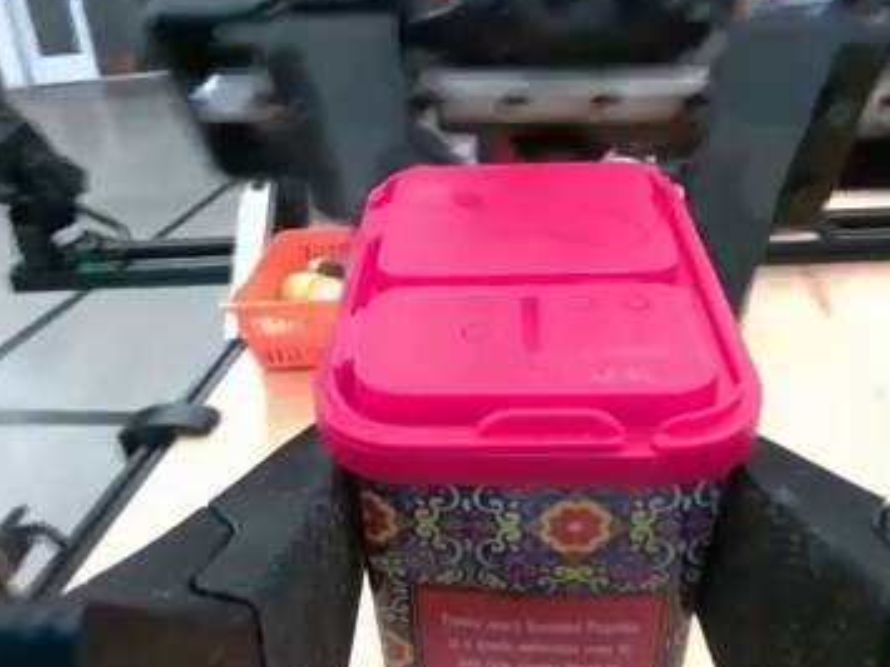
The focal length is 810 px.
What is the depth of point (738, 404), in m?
0.08
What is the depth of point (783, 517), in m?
0.07
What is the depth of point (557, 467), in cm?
8.0
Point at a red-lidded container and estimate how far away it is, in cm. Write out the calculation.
Pixel: (542, 397)
Edges: (332, 453), (745, 453)
Size in the image = 745 - 332 = 413 px
True size ~ 4.1 cm
Depth = focal length * true size / size in the image = 810 * 4.1 / 413 = 8.0 cm
